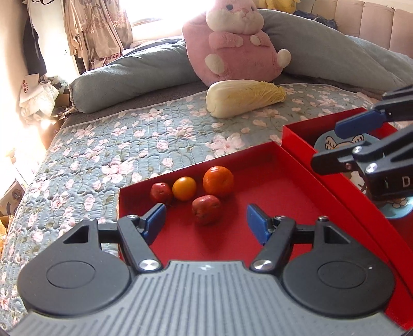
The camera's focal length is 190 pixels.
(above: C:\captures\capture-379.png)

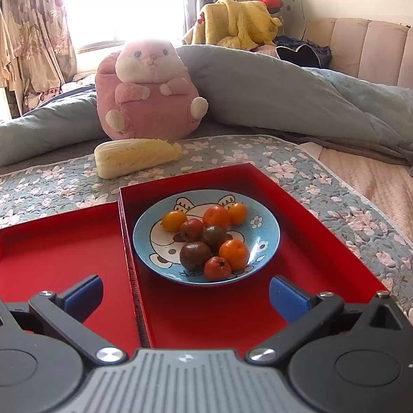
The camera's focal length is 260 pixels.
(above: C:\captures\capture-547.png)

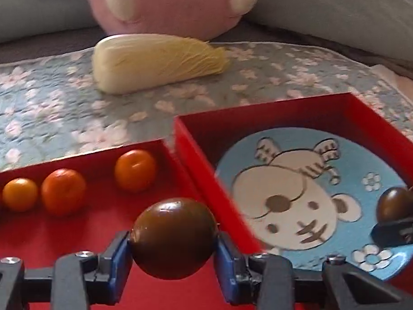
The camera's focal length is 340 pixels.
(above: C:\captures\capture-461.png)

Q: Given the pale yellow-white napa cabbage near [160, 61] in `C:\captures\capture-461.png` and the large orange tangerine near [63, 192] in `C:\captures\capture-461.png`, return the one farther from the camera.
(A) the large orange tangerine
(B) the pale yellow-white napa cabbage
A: (B)
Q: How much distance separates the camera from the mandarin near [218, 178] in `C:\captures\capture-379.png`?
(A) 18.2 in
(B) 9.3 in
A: (B)
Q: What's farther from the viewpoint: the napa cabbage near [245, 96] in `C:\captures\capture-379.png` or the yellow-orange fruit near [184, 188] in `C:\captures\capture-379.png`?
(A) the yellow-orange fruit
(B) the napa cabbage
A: (B)
